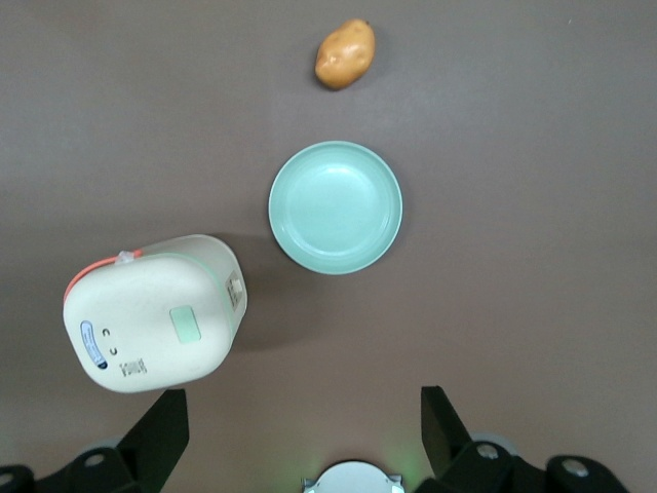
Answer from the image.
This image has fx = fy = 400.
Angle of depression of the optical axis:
76°
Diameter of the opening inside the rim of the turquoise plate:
18.6 centimetres
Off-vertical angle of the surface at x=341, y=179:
89°
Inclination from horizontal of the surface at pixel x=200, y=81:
0°
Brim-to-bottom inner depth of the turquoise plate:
1.6 centimetres
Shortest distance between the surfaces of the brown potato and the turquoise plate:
7.0 centimetres
